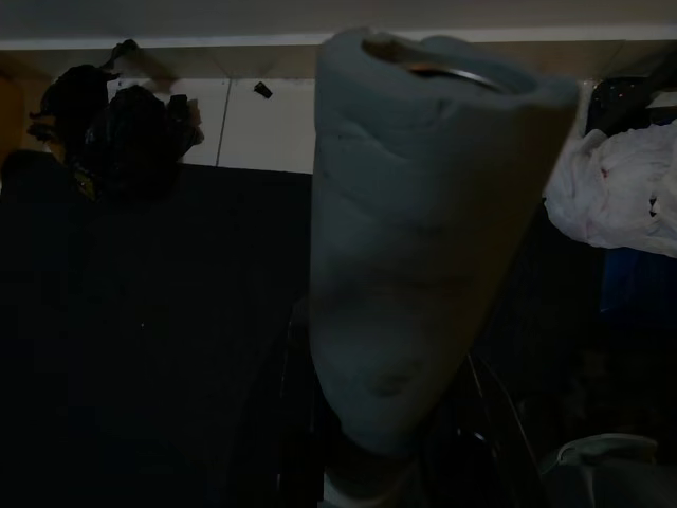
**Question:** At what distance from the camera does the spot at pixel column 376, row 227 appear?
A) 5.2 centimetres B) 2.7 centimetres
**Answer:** A) 5.2 centimetres

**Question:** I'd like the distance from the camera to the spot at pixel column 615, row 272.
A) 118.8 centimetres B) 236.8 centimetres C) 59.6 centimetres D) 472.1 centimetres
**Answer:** C) 59.6 centimetres

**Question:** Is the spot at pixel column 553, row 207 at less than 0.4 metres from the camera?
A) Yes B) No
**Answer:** B) No

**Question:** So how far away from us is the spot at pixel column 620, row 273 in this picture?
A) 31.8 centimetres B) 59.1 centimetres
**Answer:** B) 59.1 centimetres

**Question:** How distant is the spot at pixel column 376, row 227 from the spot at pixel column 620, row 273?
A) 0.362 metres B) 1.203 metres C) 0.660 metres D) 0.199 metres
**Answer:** C) 0.660 metres

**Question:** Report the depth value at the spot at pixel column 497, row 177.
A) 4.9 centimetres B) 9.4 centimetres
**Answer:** A) 4.9 centimetres

